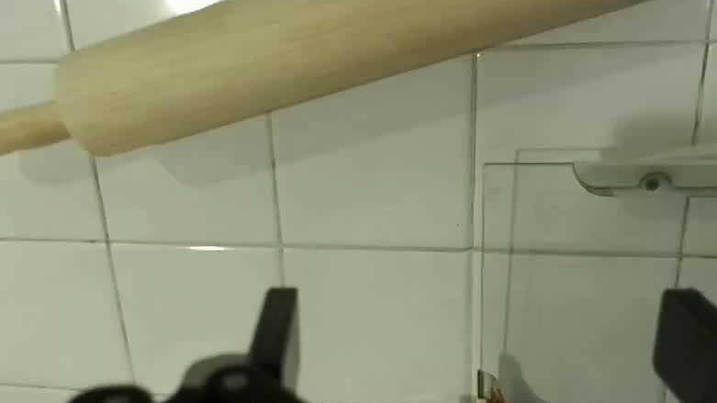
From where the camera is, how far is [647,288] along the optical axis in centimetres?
37.2

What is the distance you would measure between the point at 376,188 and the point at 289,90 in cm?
8.7

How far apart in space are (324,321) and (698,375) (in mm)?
288

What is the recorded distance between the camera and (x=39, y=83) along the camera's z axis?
0.39m

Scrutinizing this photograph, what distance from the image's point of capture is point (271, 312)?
136 millimetres

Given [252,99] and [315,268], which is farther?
[315,268]

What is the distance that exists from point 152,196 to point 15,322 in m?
0.14

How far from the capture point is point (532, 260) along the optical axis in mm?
376

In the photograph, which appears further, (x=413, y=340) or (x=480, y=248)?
(x=413, y=340)

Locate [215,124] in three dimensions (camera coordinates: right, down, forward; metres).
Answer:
(-0.071, -0.038, 0.333)

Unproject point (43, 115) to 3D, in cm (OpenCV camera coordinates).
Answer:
(-16.5, -4.5, 35.3)

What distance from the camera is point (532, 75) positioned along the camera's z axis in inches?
13.57

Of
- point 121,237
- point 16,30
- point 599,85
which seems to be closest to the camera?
point 599,85

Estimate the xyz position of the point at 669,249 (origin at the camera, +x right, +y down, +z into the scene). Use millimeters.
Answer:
(167, 26, 362)

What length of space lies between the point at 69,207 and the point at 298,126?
6.13 inches

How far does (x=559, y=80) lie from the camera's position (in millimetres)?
344

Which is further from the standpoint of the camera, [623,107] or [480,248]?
[480,248]

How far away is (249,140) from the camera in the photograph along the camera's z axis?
14.91 inches

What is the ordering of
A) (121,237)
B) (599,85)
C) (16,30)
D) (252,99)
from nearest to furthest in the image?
1. (252,99)
2. (599,85)
3. (16,30)
4. (121,237)

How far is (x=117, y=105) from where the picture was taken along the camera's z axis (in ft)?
1.05

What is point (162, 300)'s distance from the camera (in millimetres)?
424

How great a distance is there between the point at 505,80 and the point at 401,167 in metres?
0.07

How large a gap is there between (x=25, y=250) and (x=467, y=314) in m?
0.28
